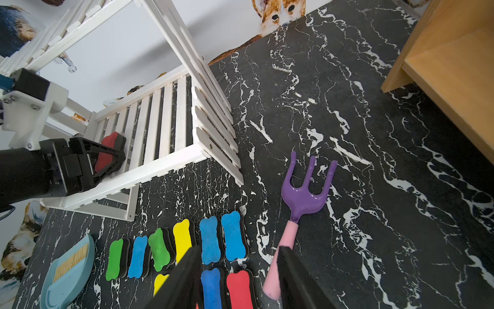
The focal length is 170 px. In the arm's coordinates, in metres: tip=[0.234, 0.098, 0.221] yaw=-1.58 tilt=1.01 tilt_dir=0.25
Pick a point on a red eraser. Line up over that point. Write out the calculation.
Red eraser: at (239, 281)
Where the gripper would land: (293, 256)
Offset right in the picture ≈ -0.081 m
Offset up in the picture ≈ -0.032 m
Picture right, in the arm's axes = (cos(yaw), sin(yaw)) = (cos(-1.58), sin(-1.58)) = (-0.009, -1.000)
Picture up, in the arm's axes = (-sin(yaw), cos(yaw)) = (1.000, -0.009)
Move = offset right · picture right + offset up · picture up = -0.081 · (-0.009, -1.000) + (-0.032) · (1.000, -0.009) = (-0.031, 0.081) m
Target = tip + move = (0.234, 0.098) + (-0.031, 0.081) = (0.203, 0.179) m
Length of the move = √((-0.031)² + 0.081²) = 0.087 m
Lined up before moving (within 0.02 m)? 0.087 ≥ 0.02, so no
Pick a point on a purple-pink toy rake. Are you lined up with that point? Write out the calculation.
Purple-pink toy rake: at (304, 203)
Where the gripper would land: (293, 256)
Offset right in the picture ≈ 0.029 m
Offset up in the picture ≈ 0.071 m
Picture right, in the arm's axes = (cos(yaw), sin(yaw)) = (cos(-1.58), sin(-1.58)) = (-0.009, -1.000)
Picture up, in the arm's axes = (-sin(yaw), cos(yaw)) = (1.000, -0.009)
Move = offset right · picture right + offset up · picture up = 0.029 · (-0.009, -1.000) + 0.071 · (1.000, -0.009) = (0.071, -0.030) m
Target = tip + move = (0.234, 0.098) + (0.071, -0.030) = (0.305, 0.068) m
Length of the move = √(0.071² + (-0.030)²) = 0.077 m
Lined up (within 0.02 m)? 0.077 ≥ 0.02, so no
